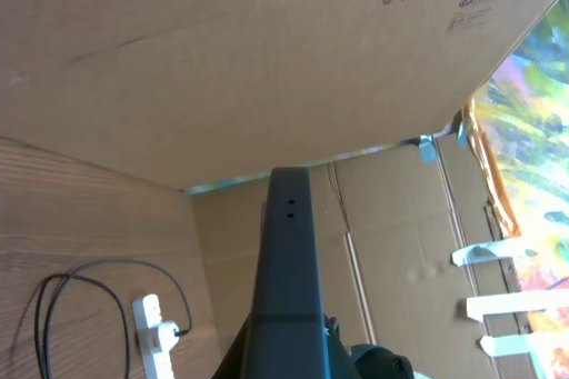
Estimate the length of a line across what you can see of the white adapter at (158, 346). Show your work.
Real span ≈ 6.5 cm
Opposite edges: (140, 350), (176, 344)
Span in the image = √((176 − 140)² + (350 − 344)²) = 36 px
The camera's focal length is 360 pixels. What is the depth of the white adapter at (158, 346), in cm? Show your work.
Distance = focal length × real span / span in the image = 360 × 6.5 / 36 = 65.0 cm
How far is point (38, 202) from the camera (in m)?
0.510
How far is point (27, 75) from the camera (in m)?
0.368
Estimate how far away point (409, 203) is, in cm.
102.7
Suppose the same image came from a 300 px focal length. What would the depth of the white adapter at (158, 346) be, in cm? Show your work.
Distance = focal length × real span / span in the image = 300 × 6.5 / 36 = 54.2 cm
